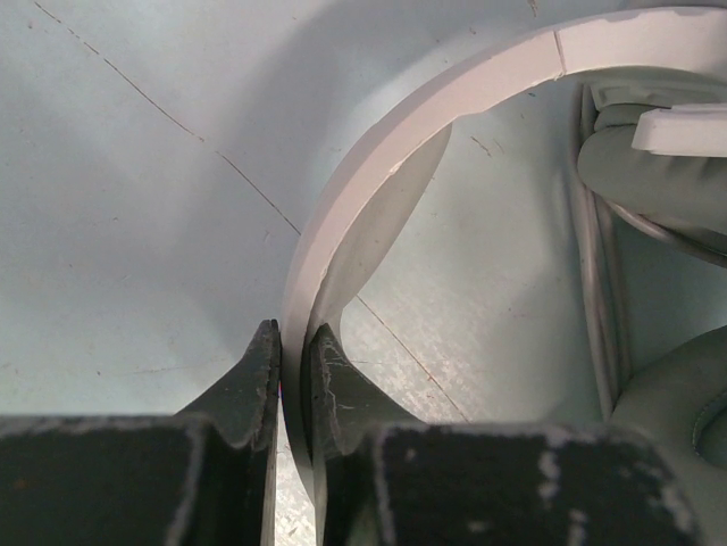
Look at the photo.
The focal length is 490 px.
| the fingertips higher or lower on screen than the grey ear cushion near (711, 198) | lower |
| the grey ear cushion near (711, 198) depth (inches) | 5 |
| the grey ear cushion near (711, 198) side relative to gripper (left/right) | right |
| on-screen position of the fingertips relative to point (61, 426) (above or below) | above |
